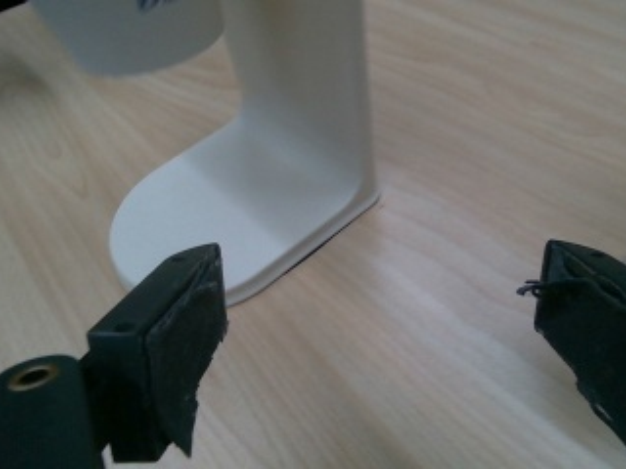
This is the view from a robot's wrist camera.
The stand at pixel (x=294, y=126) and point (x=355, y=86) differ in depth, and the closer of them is point (x=355, y=86).
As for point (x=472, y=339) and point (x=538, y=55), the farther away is point (x=538, y=55).
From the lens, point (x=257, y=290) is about 19.5 cm away.
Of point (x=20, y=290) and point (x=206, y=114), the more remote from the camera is point (x=206, y=114).
